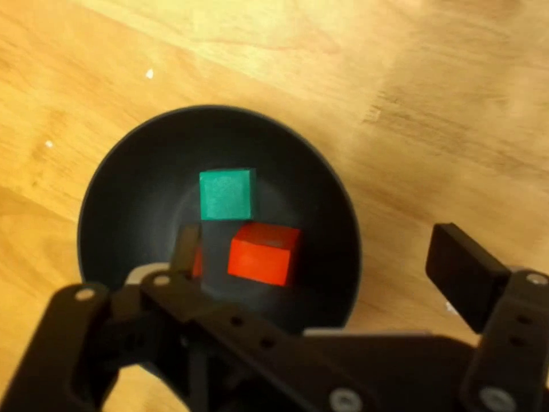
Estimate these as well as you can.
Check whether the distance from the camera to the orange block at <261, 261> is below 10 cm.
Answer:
no
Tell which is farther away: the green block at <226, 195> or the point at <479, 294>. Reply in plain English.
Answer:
Comparing how far the green block at <226, 195> and the point at <479, 294> are from the camera, the farther is the green block at <226, 195>.
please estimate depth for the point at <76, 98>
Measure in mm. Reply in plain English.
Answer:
The z-distance from the camera to the point at <76, 98> is 314 mm.
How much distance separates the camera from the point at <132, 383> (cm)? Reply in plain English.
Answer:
From the viewpoint of this photo, the point at <132, 383> is 33.5 cm away.
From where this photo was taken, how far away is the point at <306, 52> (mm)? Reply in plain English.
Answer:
The point at <306, 52> has a depth from the camera of 283 mm.
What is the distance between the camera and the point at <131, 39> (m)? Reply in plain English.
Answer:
The point at <131, 39> appears at a camera distance of 0.302 m.
